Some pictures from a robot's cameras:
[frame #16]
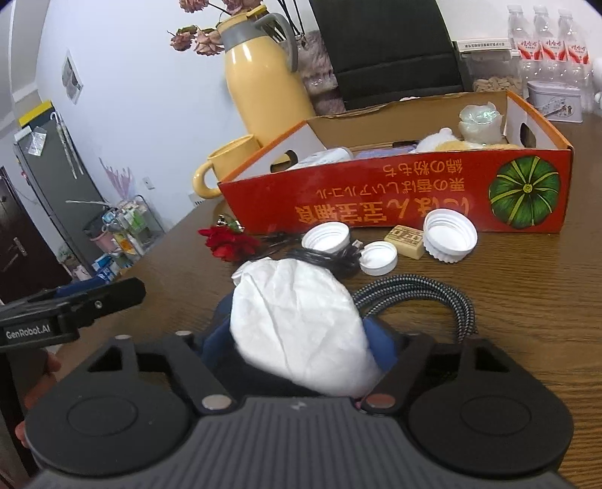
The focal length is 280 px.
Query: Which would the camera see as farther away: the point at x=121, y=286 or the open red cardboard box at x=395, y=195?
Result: The open red cardboard box at x=395, y=195
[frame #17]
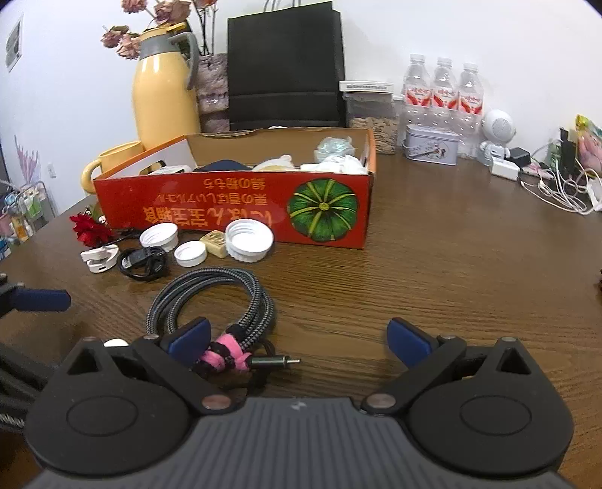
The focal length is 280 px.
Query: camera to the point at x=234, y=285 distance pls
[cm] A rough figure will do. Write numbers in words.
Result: Twenty-one centimetres
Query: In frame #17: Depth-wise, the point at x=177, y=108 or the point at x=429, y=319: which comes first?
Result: The point at x=429, y=319
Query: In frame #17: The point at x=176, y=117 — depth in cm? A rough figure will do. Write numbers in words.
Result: Forty-seven centimetres
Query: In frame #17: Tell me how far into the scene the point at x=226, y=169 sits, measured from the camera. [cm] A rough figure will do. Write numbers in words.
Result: Thirty-five centimetres
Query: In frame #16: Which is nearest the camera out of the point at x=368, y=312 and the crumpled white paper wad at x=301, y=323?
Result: The crumpled white paper wad at x=301, y=323
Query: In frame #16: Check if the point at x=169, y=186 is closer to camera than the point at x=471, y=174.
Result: Nope
